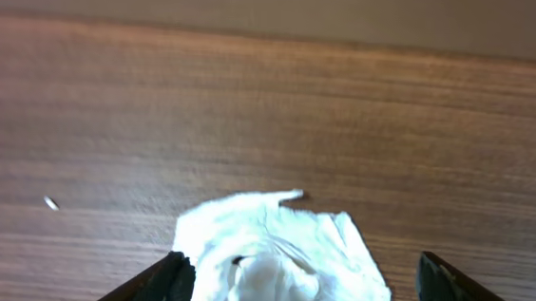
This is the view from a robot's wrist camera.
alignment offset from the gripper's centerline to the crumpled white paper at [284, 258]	1 cm left / 3 cm down
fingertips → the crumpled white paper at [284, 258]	4 cm
